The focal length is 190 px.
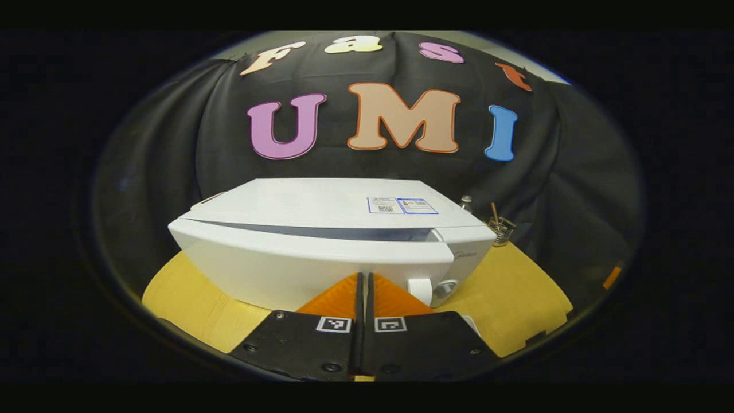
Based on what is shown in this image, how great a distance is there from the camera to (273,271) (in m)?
0.143

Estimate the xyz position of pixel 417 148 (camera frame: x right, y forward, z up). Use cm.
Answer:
(16.5, 55.0, 22.8)

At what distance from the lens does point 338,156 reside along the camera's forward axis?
22.72 inches

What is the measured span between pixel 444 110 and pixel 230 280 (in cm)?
71.1

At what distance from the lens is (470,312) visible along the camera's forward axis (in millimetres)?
278

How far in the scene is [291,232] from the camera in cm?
17.0

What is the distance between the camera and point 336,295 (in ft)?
0.344

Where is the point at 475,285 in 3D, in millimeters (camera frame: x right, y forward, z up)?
(266, 353, -210)

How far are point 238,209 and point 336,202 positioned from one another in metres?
0.134

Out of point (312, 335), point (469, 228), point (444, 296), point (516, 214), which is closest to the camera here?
point (312, 335)

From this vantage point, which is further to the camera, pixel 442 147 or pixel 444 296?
pixel 442 147

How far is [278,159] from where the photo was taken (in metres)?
0.585

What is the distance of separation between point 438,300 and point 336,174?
52.0 centimetres

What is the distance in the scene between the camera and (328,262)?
0.131 meters

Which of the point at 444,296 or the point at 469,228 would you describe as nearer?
the point at 469,228

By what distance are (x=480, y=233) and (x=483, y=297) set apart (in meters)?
0.279

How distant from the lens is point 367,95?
0.477 meters

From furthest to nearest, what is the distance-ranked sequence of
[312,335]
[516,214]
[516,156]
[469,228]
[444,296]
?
[516,214] > [516,156] > [444,296] > [469,228] > [312,335]

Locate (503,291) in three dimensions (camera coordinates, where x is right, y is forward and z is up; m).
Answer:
(0.343, 0.318, -0.231)

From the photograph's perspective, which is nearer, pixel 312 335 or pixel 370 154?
pixel 312 335

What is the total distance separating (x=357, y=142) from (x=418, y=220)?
0.445 metres

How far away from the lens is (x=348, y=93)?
47.6 centimetres

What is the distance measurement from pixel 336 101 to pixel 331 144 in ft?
0.564
